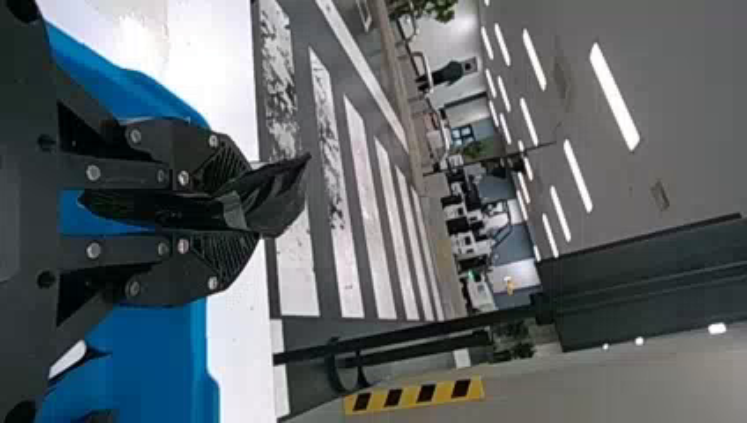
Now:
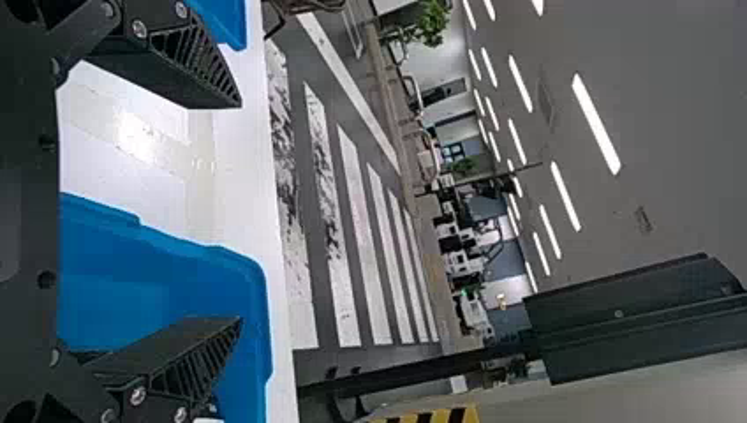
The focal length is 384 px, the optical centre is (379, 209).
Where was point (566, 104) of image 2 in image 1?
[583, 78]
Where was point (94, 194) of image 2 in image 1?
out of view
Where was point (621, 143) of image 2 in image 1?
[640, 117]
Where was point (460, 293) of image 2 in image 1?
[467, 275]
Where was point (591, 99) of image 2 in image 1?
[610, 71]
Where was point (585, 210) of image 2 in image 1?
[598, 189]
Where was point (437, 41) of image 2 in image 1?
[449, 16]
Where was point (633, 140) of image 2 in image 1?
[653, 112]
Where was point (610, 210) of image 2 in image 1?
[625, 189]
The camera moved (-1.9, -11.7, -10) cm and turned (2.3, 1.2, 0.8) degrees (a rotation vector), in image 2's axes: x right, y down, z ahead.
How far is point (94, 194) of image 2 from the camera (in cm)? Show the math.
In image 1: out of view, so can't triangulate
Depth by eye ≈ 33.7 cm
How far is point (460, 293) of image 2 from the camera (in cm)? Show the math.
In image 1: (467, 275)
Lens distortion: small
Without the rotation = (467, 275) rotated by (-2.3, -1.2, -0.8) degrees = (460, 289)
Shift in y = 289 - 293 = -4 px, too small to triangulate
Depth by eye ≈ 934.4 cm
